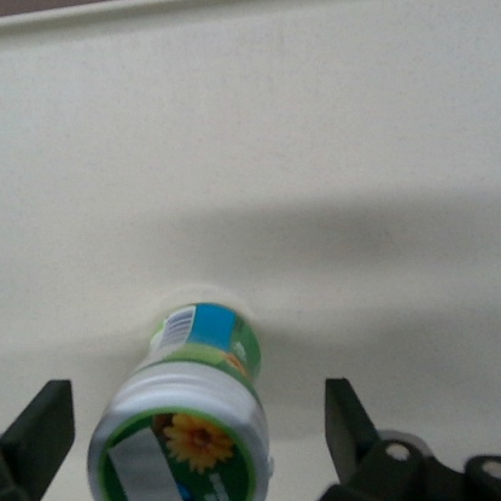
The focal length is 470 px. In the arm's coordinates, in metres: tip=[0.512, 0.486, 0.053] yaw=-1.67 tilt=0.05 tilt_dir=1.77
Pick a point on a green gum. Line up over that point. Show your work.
Green gum: pixel (187, 420)
Where the gripper would land: (201, 386)
Gap right in the image: about 0.000 m
Gap up in the image: about 0.006 m, ignoring height (the point only appears below the landing spot because of the viewpoint)
Image right, in the arm's axes = (cos(yaw), sin(yaw)) = (cos(-1.67), sin(-1.67)) = (-0.099, -0.995)
Image up, in the arm's axes = (-sin(yaw), cos(yaw)) = (0.995, -0.099)
Move = gap right * image right + gap up * image up = 0.000 * (-0.099, -0.995) + 0.006 * (0.995, -0.099) = (0.006, -0.001) m
New position = tip + move = (0.512, 0.486) + (0.006, -0.001) = (0.518, 0.485) m
Distance to move = sqrt(0.006^2 + (-0.001)^2) = 0.006 m
Already lined up (within 0.02 m)? 0.006 < 0.02, so yes
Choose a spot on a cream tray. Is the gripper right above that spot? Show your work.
Cream tray: pixel (382, 117)
Where the gripper would land: (201, 386)
Gap right in the image: about 0.071 m
Gap up in the image: about 0.091 m
Image right, in the arm's axes = (cos(yaw), sin(yaw)) = (cos(-1.67), sin(-1.67)) = (-0.099, -0.995)
Image up, in the arm's axes = (-sin(yaw), cos(yaw)) = (0.995, -0.099)
Move = gap right * image right + gap up * image up = 0.071 * (-0.099, -0.995) + 0.091 * (0.995, -0.099) = (0.084, -0.080) m
New position = tip + move = (0.512, 0.486) + (0.084, -0.080) = (0.596, 0.406) m
Distance to move = sqrt(0.084^2 + (-0.080)^2) = 0.116 m
Lined up (within 0.02 m)? 0.116 >= 0.02, so no
